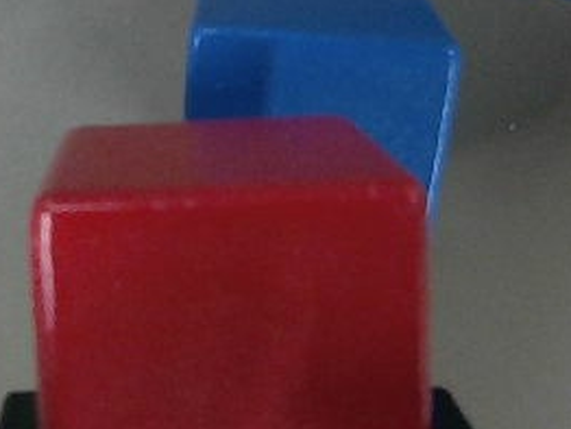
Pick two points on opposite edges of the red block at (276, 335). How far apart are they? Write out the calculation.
Actual size ≈ 4.9 cm
Edge pixels: (37, 344), (425, 331)
Apparent size = sqrt((425 - 37)^2 + (344 - 331)^2) = 388 px
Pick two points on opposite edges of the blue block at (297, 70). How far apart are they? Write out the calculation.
Actual size ≈ 4.9 cm
Edge pixels: (190, 49), (454, 103)
Apparent size = sqrt((454 - 190)^2 + (103 - 49)^2) = 269 px
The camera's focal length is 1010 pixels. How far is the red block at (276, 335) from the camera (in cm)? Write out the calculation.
Depth = focal length * actual size / apparent size = 1010 * 4.9 / 388 = 12.8 cm
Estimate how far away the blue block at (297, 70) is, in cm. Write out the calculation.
Depth = focal length * actual size / apparent size = 1010 * 4.9 / 269 = 18.4 cm
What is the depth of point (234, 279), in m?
0.126
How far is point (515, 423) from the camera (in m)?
0.267
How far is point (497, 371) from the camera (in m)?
0.261
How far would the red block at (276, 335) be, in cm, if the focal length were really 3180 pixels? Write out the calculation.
Depth = focal length * actual size / apparent size = 3180 * 4.9 / 388 = 40.2 cm
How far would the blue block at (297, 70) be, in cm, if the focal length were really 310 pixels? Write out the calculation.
Depth = focal length * actual size / apparent size = 310 * 4.9 / 269 = 5.6 cm
